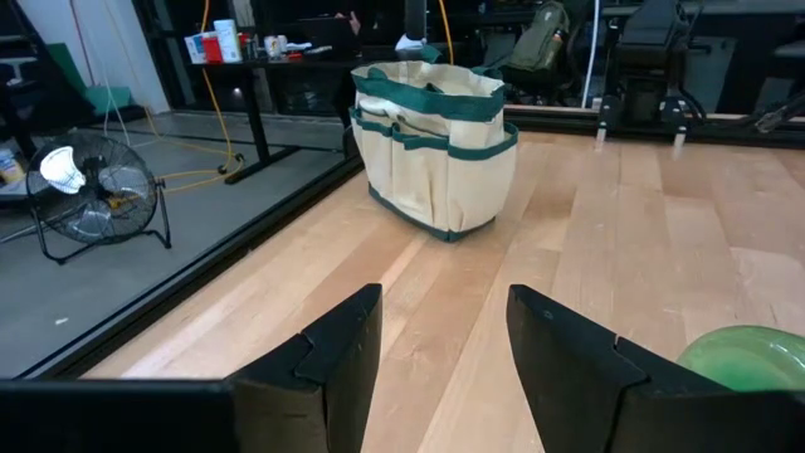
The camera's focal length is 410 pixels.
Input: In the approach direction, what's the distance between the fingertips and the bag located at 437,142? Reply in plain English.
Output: Measured along the approach axis, the fingertips are short of the bag located at 437,142 by 26.4 cm.
